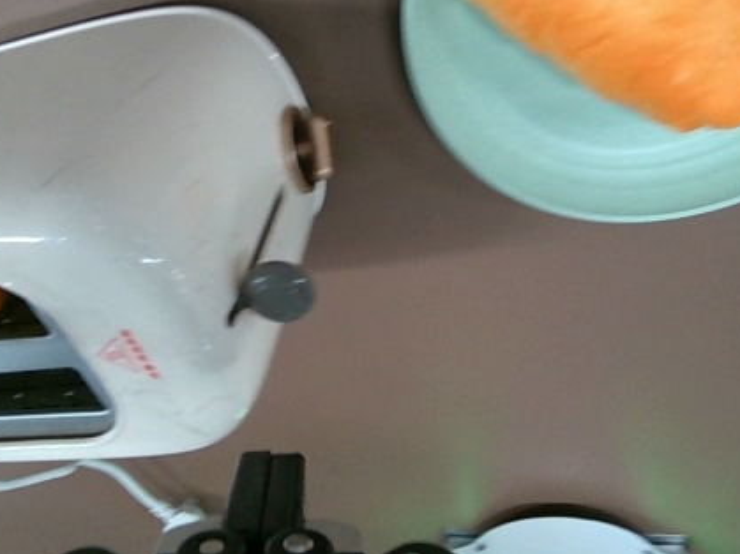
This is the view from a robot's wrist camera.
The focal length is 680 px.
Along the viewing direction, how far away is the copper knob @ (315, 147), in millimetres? Approximately 296mm
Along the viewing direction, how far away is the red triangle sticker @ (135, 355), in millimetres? Approximately 220mm
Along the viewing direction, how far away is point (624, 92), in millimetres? Approximately 269mm
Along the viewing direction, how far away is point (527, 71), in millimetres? Approximately 306mm
